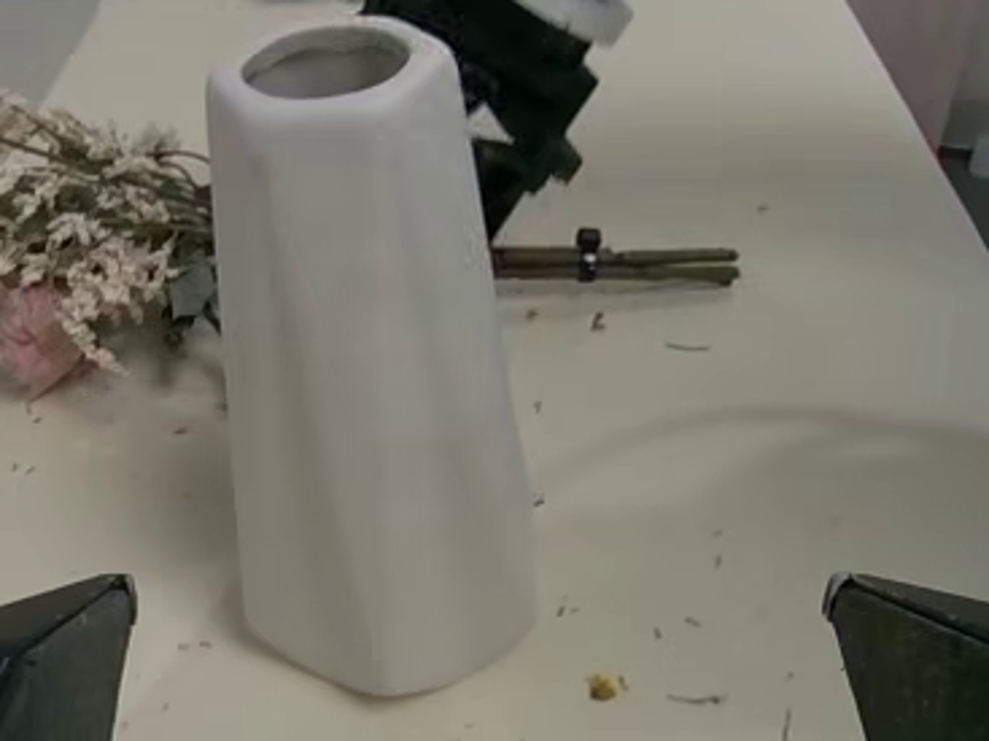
### What gripper opening do I need for the pale pink rose? (Unit: centimetres) A rough figure will do.
3 cm

